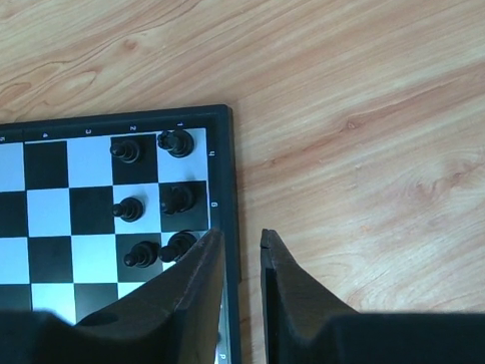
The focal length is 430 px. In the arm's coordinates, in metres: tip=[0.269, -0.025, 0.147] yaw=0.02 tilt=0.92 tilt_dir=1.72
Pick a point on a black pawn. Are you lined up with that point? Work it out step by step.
Black pawn: at (175, 140)
Going straight down, the gripper lands at: (283, 222)
Offset right in the image ≈ -0.059 m
Offset up in the image ≈ 0.049 m
Image right, in the arm's axes = (cos(yaw), sin(yaw)) = (cos(0.02), sin(0.02)) = (1.000, 0.020)
Image up, in the arm's axes = (-sin(yaw), cos(yaw)) = (-0.020, 1.000)
Move = offset right * image right + offset up * image up = -0.059 * (1.000, 0.020) + 0.049 * (-0.020, 1.000) = (-0.060, 0.048) m
Goal = tip + move = (0.269, -0.025) + (-0.060, 0.048) = (0.209, 0.023) m
Length of the move = sqrt((-0.060)^2 + 0.048^2) = 0.077 m
Lined up (within 0.02 m)? 0.077 >= 0.02, so no
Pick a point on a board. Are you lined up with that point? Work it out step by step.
Board: at (30, 241)
Going straight down, the gripper lands at: (283, 222)
Offset right in the image ≈ -0.169 m
Offset up in the image ≈ -0.014 m
Image right, in the arm's axes = (cos(yaw), sin(yaw)) = (cos(0.02), sin(0.02)) = (1.000, 0.020)
Image up, in the arm's axes = (-sin(yaw), cos(yaw)) = (-0.020, 1.000)
Move = offset right * image right + offset up * image up = -0.169 * (1.000, 0.020) + (-0.014) * (-0.020, 1.000) = (-0.169, -0.017) m
Goal = tip + move = (0.269, -0.025) + (-0.169, -0.017) = (0.100, -0.042) m
Length of the move = sqrt((-0.169)^2 + (-0.017)^2) = 0.170 m
Lined up (within 0.02 m)? 0.170 >= 0.02, so no
